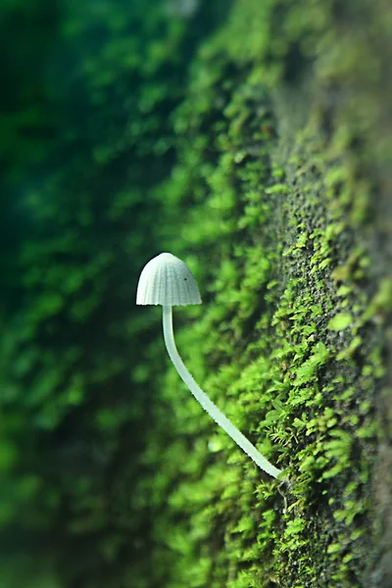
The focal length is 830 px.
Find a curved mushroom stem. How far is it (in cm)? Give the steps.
Position in the image: (208, 403)
Edge pixels: (163, 307), (274, 477)
Size in the image = √((274 − 163)² + (477 − 307)²) = 203 px
Physical size ≈ 2.9 cm
Depth = focal length × physical size / size in the image = 830 × 2.9 / 203 = 11.9 cm
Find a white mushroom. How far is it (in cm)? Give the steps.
Position in the image: (183, 292)
Edge pixels: (152, 259), (273, 476)
Size in the image = √((273 − 152)² + (476 − 259)²) = 248 px
Physical size ≈ 3.5 cm
Depth = focal length × physical size / size in the image = 830 × 3.5 / 248 = 11.7 cm
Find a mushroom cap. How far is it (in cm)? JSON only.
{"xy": [167, 282], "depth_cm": 11.5}
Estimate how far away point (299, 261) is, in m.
0.12
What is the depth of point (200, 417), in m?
0.14
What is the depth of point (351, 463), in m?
0.10
